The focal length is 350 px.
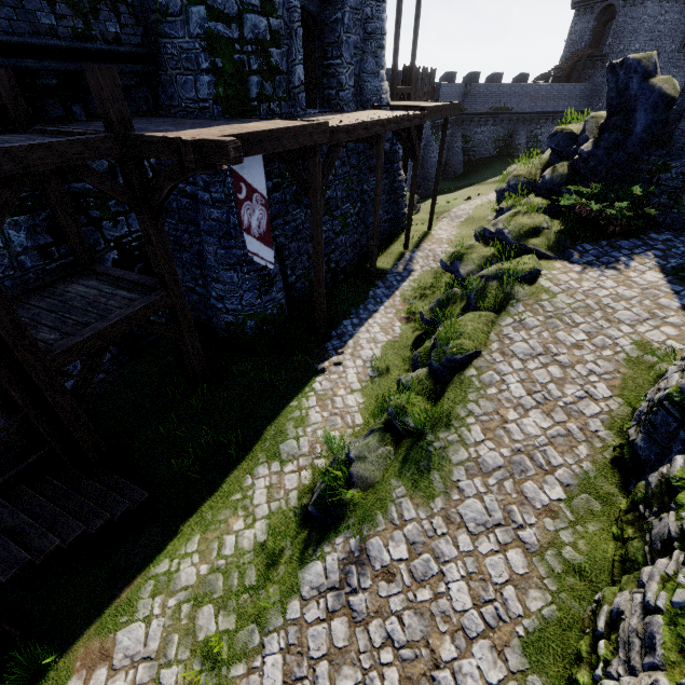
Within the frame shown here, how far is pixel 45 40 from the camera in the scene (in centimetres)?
714

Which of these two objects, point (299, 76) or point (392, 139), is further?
point (392, 139)

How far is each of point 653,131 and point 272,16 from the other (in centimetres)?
1278

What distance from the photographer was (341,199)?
14249 mm

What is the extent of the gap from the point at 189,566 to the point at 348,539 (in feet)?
9.31

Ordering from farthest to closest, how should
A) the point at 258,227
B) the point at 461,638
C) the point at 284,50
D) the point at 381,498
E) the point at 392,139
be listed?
the point at 392,139 > the point at 284,50 > the point at 258,227 > the point at 381,498 > the point at 461,638

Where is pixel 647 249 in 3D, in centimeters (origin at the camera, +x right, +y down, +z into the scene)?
(912, -278, 1034)

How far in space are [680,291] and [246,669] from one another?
39.3 ft

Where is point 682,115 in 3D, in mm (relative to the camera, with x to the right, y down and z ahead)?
(10752, -7178, 10961)

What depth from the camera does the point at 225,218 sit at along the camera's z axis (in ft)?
31.2

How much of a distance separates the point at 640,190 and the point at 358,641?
44.6ft

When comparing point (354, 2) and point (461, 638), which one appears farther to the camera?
point (354, 2)

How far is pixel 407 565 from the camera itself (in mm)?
5377

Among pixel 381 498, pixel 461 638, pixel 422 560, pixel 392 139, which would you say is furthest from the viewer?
pixel 392 139

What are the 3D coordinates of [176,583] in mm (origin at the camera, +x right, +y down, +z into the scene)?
(-2786, 4026, 5771)

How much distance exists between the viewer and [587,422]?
21.6 feet

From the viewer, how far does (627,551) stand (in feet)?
15.0

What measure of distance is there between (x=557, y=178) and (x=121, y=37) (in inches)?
569

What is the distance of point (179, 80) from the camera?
930 centimetres

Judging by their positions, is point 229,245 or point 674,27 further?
point 674,27

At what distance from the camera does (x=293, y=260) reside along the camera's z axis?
39.7 ft

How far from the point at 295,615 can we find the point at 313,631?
342 millimetres

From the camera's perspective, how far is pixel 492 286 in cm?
991
